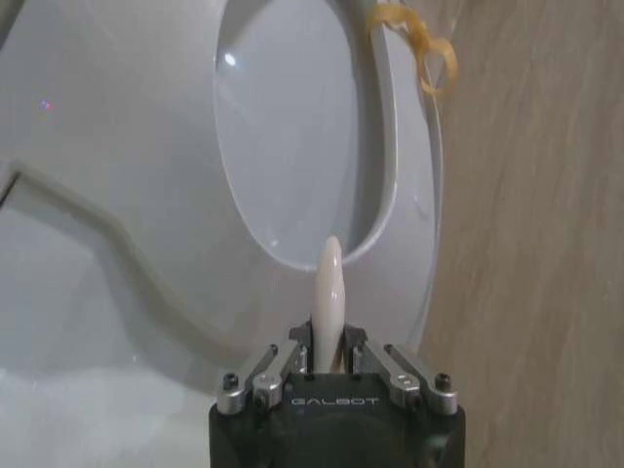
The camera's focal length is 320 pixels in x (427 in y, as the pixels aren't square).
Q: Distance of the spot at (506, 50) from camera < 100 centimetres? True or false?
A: true
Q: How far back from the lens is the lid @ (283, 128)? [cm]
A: 33.1 centimetres
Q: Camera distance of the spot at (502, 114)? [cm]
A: 72.0 centimetres
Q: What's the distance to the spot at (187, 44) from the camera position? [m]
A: 0.210 metres
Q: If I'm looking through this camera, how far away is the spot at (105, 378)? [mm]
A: 220 millimetres
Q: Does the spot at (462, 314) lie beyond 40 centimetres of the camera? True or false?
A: true
